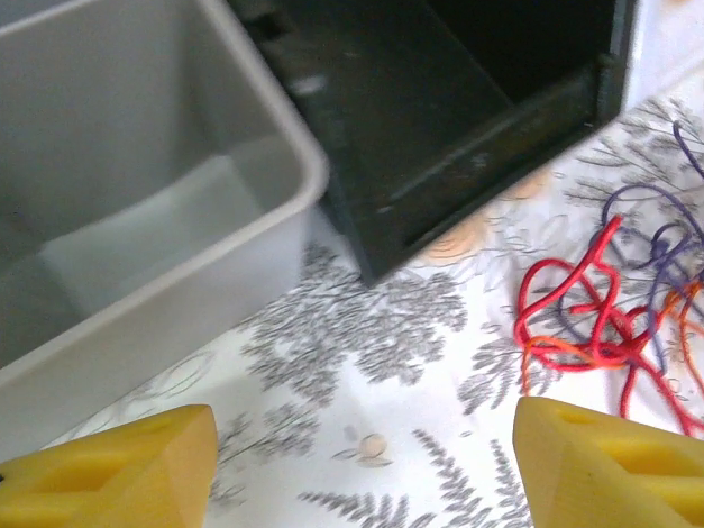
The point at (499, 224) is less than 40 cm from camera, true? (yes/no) yes
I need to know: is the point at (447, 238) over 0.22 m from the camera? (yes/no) no
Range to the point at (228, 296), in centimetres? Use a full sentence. In camera coordinates, the point at (228, 296) has a depth of 11.2 cm.
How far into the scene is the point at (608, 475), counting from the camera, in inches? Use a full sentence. Seen from the camera, the point at (608, 475) lies at a depth of 2.4 in.
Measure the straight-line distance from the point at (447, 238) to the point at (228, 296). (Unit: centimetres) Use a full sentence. The 3D distance between the point at (447, 238) and the point at (228, 296) comes to 9.4 cm.
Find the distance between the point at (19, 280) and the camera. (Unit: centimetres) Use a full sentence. The estimated depth of the point at (19, 280) from the camera is 14.0 cm.
